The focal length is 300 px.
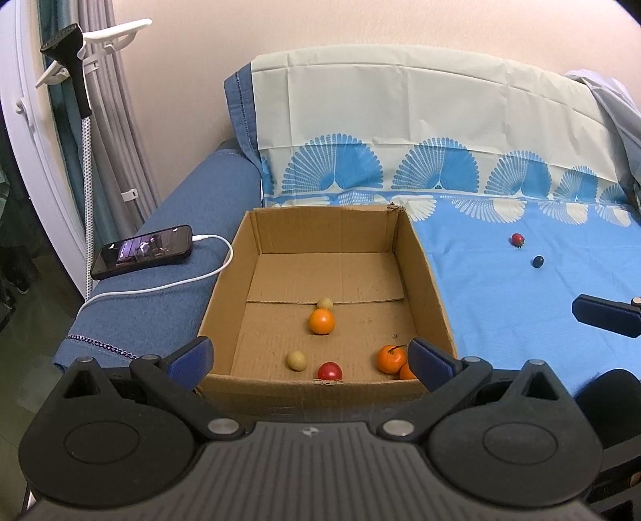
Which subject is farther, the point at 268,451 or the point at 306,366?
the point at 306,366

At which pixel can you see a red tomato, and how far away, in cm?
(329,371), 35.5 cm

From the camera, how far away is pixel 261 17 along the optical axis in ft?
2.123

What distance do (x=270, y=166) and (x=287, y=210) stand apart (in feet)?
0.928

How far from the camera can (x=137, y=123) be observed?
85.1 centimetres

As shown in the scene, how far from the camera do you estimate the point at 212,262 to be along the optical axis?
0.404 meters

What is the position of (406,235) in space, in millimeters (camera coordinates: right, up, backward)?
(156, 54, -481)

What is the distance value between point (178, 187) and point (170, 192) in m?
0.529

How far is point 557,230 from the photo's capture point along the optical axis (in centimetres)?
62.0

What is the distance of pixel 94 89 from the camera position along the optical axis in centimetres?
50.2

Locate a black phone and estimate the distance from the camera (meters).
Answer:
(142,251), 0.372 meters

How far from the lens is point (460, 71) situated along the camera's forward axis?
0.609m

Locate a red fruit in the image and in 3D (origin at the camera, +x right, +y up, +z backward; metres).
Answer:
(517, 239), at (0.481, 0.065, -0.582)

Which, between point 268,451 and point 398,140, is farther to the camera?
point 398,140

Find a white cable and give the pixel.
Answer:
(180, 283)

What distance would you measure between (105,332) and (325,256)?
40.5 centimetres

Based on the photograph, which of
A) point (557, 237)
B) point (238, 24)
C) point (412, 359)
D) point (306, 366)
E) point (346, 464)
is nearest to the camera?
point (346, 464)

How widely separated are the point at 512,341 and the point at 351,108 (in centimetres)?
64.1

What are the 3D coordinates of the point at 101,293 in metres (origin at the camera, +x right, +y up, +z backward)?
(-0.265, -0.033, -0.305)

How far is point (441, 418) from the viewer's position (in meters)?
0.062

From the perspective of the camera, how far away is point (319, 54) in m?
0.623
